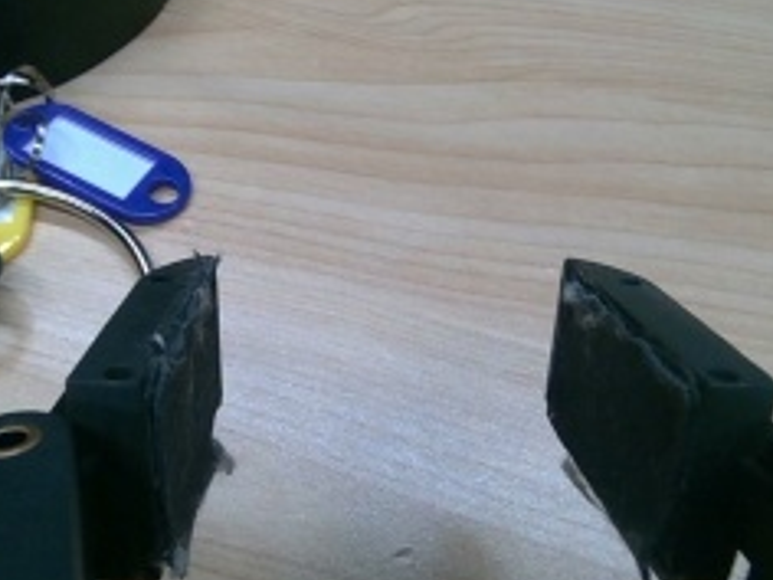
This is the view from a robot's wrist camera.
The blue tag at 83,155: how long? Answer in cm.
about 4.8 centimetres
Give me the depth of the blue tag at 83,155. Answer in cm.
about 16.9 centimetres
